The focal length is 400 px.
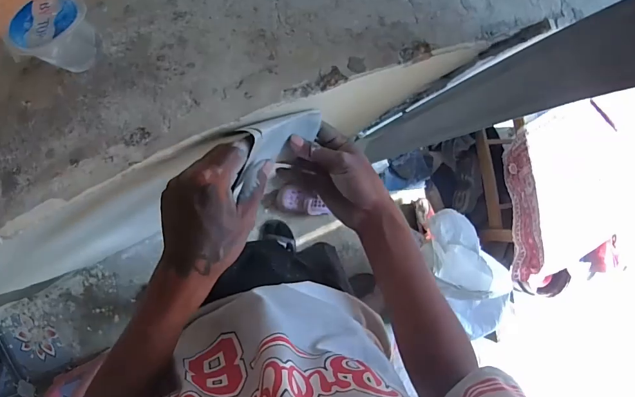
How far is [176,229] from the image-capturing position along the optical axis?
326 millimetres

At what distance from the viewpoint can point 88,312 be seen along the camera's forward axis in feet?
4.350

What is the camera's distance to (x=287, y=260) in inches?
18.72

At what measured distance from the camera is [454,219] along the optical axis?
1.145 metres

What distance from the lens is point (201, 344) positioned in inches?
14.68

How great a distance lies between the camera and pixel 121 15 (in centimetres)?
34.1

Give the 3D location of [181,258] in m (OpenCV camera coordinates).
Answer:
(-0.114, 0.049, 0.317)

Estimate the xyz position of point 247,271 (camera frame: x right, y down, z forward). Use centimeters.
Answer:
(-8.2, 8.5, 45.3)

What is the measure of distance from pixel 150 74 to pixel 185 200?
13.4cm

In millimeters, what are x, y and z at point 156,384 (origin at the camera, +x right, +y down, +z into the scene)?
(-144, 170, 315)

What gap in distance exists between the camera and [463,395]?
35.2 cm

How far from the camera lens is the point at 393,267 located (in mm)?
433

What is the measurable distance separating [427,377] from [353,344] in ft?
0.361

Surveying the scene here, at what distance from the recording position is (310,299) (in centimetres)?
40.3

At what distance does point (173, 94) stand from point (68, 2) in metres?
0.134
